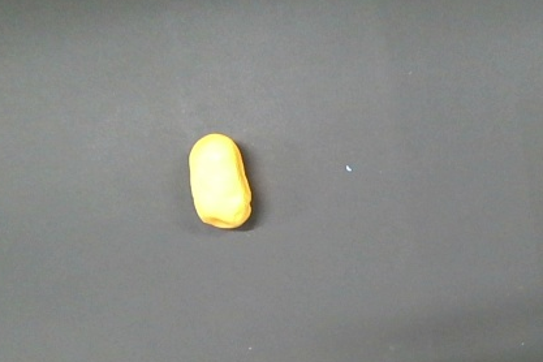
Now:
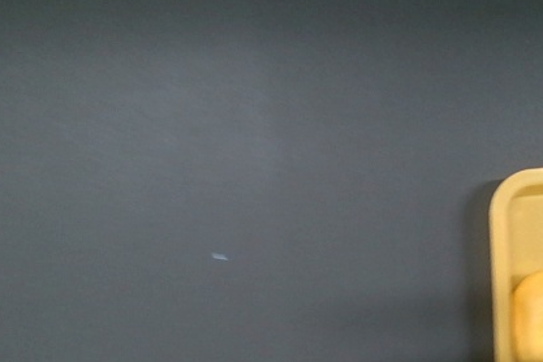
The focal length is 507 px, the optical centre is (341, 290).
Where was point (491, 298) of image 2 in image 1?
out of view
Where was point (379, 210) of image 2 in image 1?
[486, 113]
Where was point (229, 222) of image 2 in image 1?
[357, 136]
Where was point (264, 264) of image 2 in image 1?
[389, 171]
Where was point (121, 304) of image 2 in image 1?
[268, 217]
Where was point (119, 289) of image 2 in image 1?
[265, 205]
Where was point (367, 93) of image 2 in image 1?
[469, 9]
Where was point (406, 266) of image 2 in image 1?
[513, 161]
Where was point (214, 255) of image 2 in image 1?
[345, 167]
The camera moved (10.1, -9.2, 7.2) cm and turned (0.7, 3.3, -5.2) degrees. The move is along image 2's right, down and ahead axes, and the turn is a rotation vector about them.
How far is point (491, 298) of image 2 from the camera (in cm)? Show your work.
In image 1: out of view, so can't triangulate
Depth by eye ≈ 48.0 cm
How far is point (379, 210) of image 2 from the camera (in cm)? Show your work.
In image 1: (486, 113)
Lens distortion: small
With the camera's turn undone = (486, 113) rotated by (-0.7, -3.3, 5.2) degrees = (469, 135)
Disparity in x = 469 - 379 = 90 px
Pixels from centre = 469 - 341 = 128 px
Depth = (focal length * move right - pixels from centre * move ahead) / disparity = (507 * 10.1 - 128 * 7.2) / 90 = (5120.7 - 921.6) / 90 = 4199.1 / 90 = 46.7 cm
